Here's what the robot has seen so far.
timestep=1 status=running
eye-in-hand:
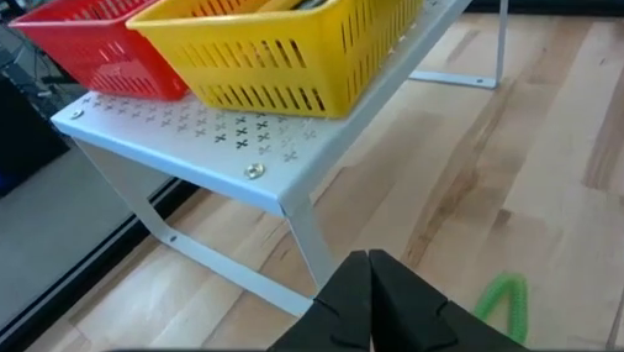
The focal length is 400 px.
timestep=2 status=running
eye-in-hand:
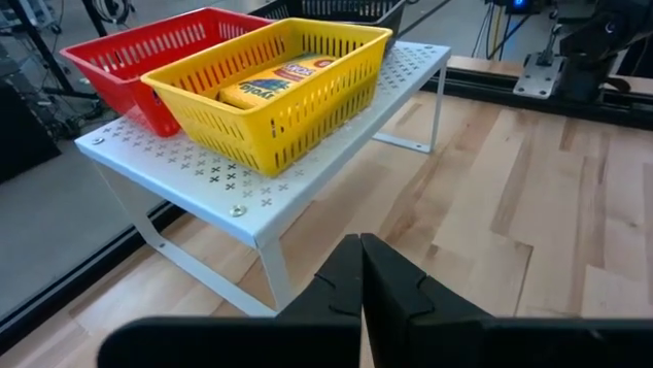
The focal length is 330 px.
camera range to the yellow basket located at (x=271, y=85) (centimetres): 25
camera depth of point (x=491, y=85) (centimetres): 55
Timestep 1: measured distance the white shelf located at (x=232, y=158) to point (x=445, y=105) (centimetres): 28
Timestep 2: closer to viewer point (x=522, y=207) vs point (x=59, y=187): point (x=522, y=207)
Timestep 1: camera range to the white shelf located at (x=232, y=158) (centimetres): 19
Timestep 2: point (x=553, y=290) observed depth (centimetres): 28
